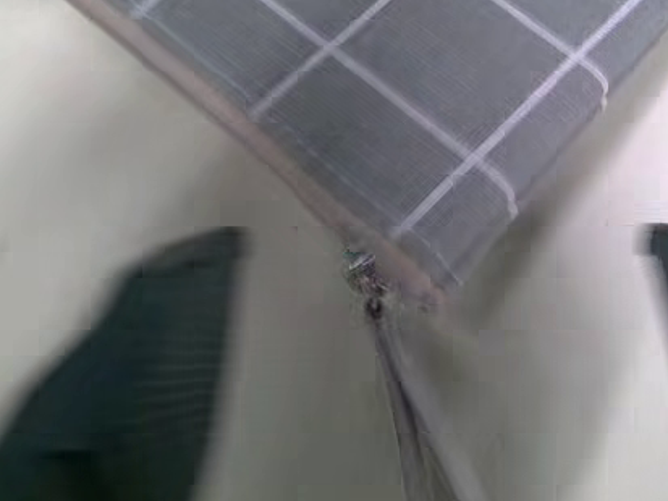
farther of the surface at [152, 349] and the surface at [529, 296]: the surface at [529, 296]
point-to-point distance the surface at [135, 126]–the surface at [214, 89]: 59 mm
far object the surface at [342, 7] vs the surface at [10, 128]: the surface at [10, 128]
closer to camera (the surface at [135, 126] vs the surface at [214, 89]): the surface at [214, 89]
